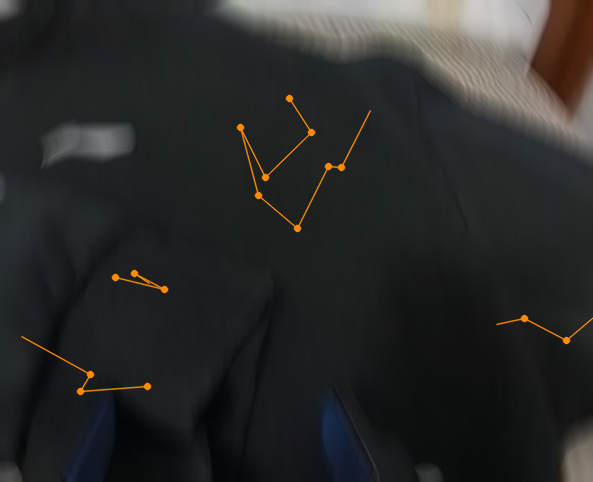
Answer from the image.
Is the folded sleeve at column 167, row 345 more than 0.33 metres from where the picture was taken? No
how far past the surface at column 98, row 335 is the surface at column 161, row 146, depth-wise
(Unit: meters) 0.056
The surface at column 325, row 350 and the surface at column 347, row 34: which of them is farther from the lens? surface at column 347, row 34
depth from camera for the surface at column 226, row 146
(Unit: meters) 0.191
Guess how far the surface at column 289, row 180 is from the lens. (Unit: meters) 0.187
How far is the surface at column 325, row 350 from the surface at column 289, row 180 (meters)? 0.076
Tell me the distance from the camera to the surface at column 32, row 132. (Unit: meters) 0.183
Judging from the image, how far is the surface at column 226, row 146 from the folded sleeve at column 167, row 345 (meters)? 0.097
